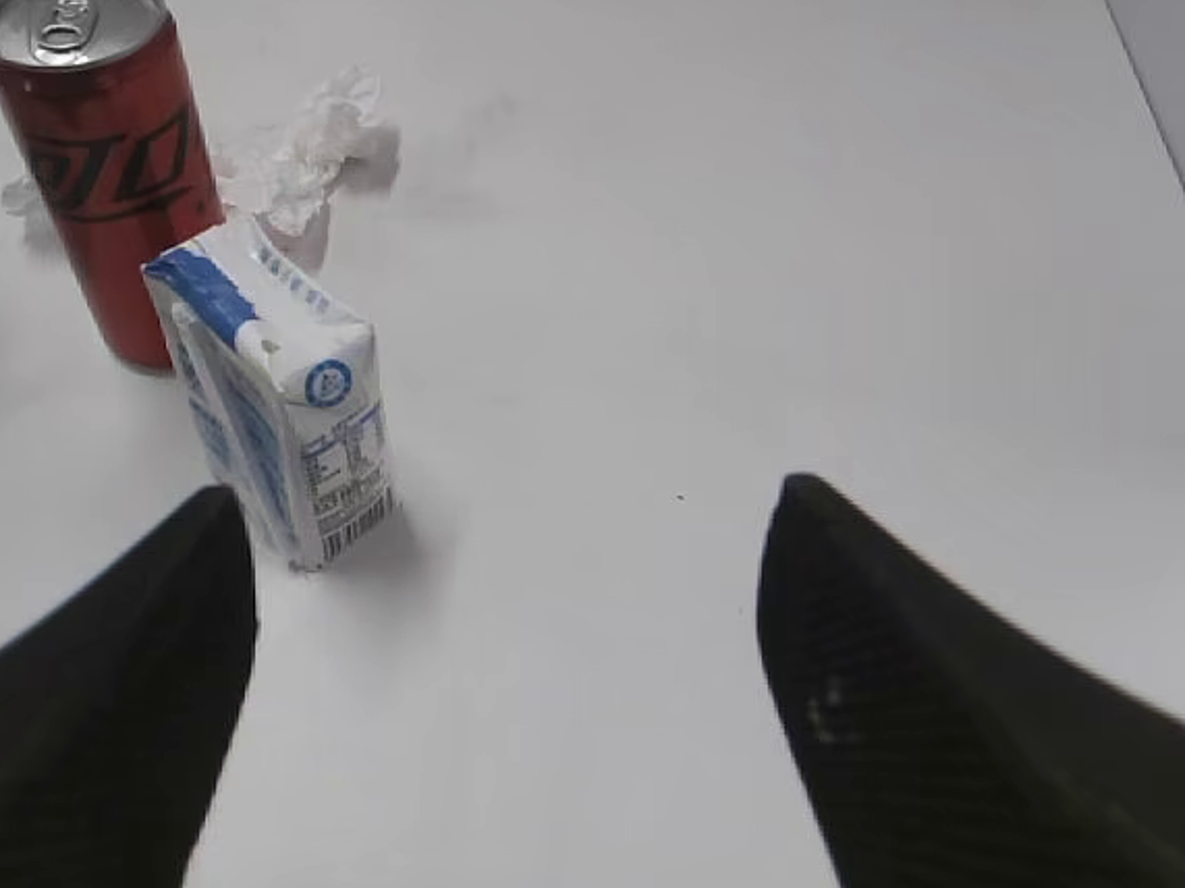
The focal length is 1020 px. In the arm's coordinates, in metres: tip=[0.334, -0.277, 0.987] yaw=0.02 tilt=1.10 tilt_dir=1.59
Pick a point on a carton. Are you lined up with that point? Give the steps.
Carton: at (274, 393)
Going straight down, the gripper lands: below the picture
Gap right in the picture ≈ -0.060 m
Gap up in the picture ≈ 0.102 m
Picture right, in the arm's axes = (cos(yaw), sin(yaw)) = (cos(0.02), sin(0.02)) = (1.000, 0.020)
Picture up, in the arm's axes = (-sin(yaw), cos(yaw)) = (-0.020, 1.000)
Move = gap right * picture right + gap up * picture up = -0.060 * (1.000, 0.020) + 0.102 * (-0.020, 1.000) = (-0.062, 0.101) m
Goal = tip + move = (0.334, -0.277) + (-0.062, 0.101) = (0.272, -0.176) m
Distance to move = sqrt((-0.062)^2 + 0.101^2) = 0.119 m
Lined up (within 0.02 m)? 0.119 >= 0.02, so no
